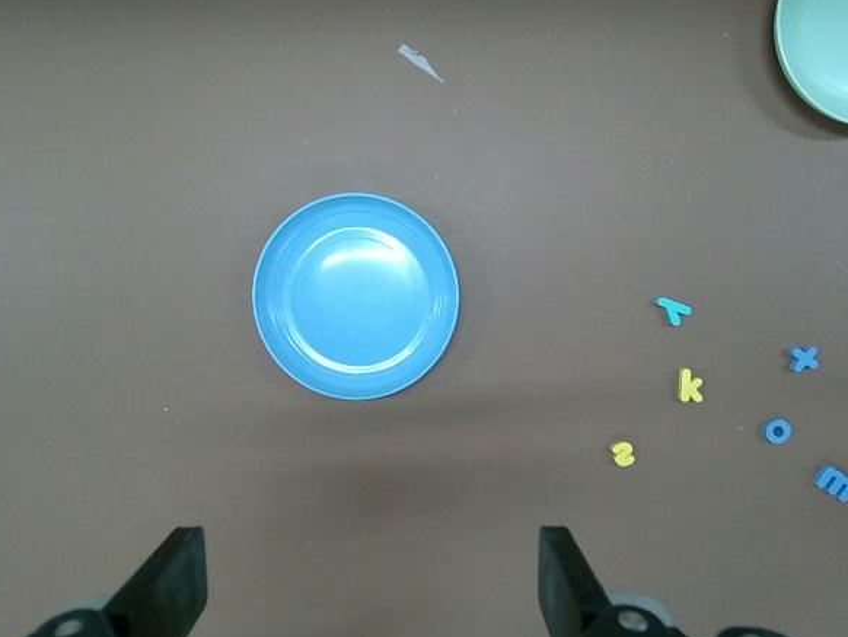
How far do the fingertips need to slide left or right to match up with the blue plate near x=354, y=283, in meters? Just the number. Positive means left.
+0.044

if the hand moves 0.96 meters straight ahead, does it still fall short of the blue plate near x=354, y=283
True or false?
False

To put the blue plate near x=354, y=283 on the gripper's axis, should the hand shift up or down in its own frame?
up

